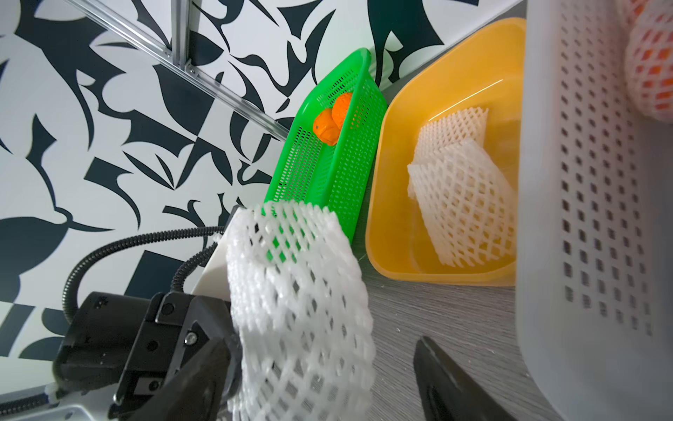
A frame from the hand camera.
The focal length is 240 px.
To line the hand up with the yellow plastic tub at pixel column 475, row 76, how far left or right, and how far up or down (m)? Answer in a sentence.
In the plane at right angles to the fingers, the tool must move to align with the yellow plastic tub by 0.175 meters to the right and 0.098 meters up.
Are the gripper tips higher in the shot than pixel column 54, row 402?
Yes.
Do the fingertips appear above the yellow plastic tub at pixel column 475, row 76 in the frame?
No.
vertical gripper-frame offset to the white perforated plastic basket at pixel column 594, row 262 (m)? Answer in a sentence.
The gripper-frame vertical offset from the gripper line to the white perforated plastic basket at pixel column 594, row 262 comes out to 0.013 meters up.
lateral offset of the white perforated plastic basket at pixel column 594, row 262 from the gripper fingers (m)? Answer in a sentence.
The lateral move that lines the hand up with the white perforated plastic basket at pixel column 594, row 262 is 0.137 meters to the right.
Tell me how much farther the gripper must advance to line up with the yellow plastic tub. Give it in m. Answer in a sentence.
The yellow plastic tub lies ahead of the gripper tips, along the gripper axis, by 0.252 meters.
